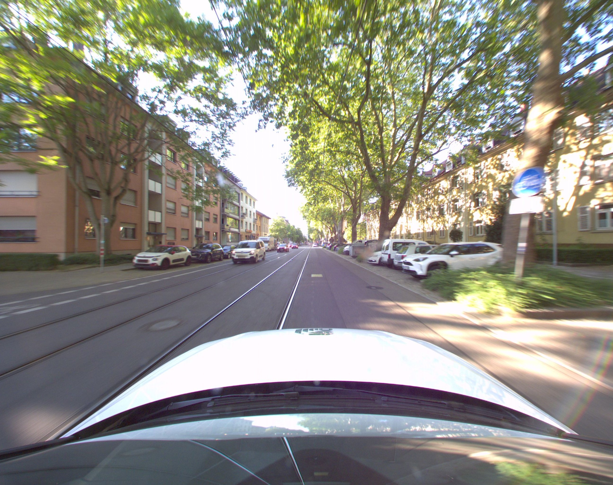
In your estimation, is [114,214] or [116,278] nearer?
[116,278]

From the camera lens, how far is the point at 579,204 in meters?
15.1

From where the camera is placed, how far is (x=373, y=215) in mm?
65597

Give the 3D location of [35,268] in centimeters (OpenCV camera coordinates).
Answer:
(-1425, 139, 1188)

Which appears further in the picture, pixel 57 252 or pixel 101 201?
pixel 101 201

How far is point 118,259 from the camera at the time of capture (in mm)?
14916

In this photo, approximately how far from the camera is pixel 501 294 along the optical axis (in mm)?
4933

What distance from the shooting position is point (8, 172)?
1481cm

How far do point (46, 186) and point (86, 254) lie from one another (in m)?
5.12

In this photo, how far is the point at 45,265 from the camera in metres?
11.8

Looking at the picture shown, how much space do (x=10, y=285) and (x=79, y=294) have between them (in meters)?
4.51

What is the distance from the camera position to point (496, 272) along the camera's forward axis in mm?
5850

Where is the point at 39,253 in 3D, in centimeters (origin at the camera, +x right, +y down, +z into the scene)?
(-1733, 81, 1465)

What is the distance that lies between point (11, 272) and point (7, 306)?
995 cm

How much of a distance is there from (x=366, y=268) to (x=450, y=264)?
5.85m

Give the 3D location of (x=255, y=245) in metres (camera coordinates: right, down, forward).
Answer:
(-4.71, 0.33, 19.44)

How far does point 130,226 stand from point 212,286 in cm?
1732

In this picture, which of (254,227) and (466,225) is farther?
(254,227)

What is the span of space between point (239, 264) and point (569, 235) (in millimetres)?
22918

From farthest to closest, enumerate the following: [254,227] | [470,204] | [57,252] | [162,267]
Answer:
[254,227] > [470,204] > [57,252] > [162,267]

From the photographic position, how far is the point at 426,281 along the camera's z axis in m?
7.79

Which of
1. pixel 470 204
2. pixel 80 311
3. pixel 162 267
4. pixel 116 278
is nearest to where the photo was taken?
pixel 80 311

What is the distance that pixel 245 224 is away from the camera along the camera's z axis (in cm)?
5402
